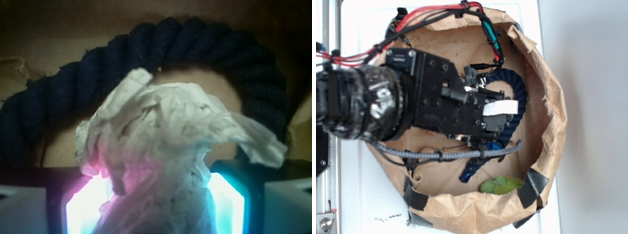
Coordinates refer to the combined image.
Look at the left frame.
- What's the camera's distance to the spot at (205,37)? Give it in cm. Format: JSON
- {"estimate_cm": 9.0}
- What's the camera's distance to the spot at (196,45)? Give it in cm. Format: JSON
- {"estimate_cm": 9.0}
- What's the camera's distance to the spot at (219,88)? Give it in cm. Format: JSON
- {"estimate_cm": 10.2}
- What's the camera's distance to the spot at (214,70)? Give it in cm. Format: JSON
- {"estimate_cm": 10.2}
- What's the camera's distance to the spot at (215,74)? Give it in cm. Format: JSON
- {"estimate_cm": 10.2}
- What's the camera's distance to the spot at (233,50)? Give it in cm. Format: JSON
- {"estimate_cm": 9.3}
